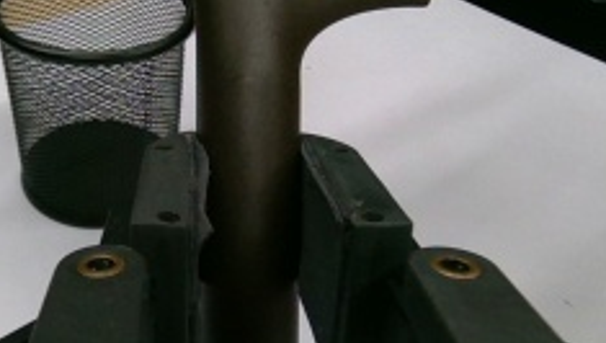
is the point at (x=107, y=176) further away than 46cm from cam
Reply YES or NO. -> NO
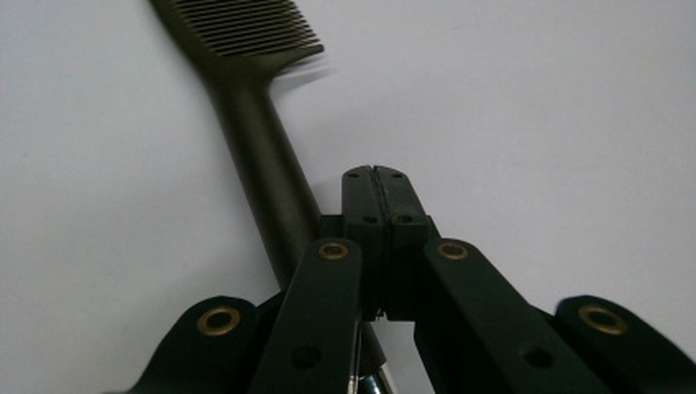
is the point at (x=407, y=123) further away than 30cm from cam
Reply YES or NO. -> NO
